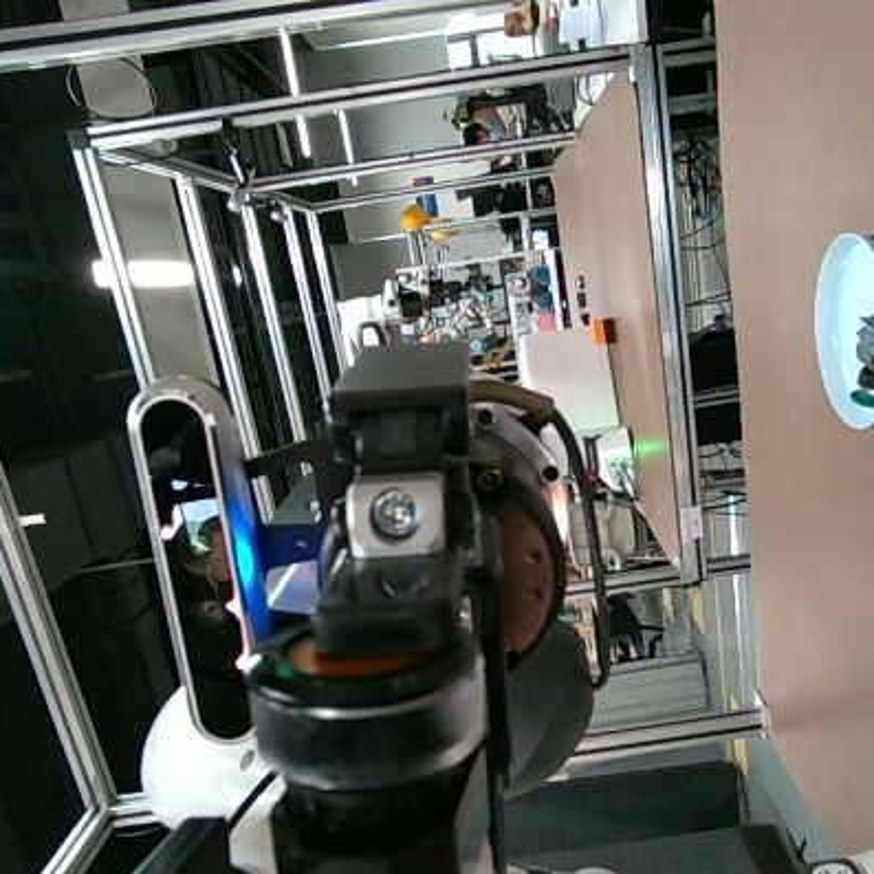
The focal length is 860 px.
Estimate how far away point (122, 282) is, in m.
1.90
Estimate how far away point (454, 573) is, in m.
0.15
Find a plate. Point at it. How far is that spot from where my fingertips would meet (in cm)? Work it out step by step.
Where the fingertips would meet: pixel (489, 842), depth ≈ 16.4 cm
Plate: pixel (859, 280), depth ≈ 78.5 cm
Ahead = object depth - fingertip depth = 78.5 - 16.4 = 62.1 cm
Right of the fingertips ≈ 30.2 cm
Down from the fingertips ≈ -29.3 cm
Total distance = √(ahead² + right² + down²) = √(62.1² + 30.2² + (-29.3)²) = 75.0 cm
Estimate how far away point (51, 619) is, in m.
1.37
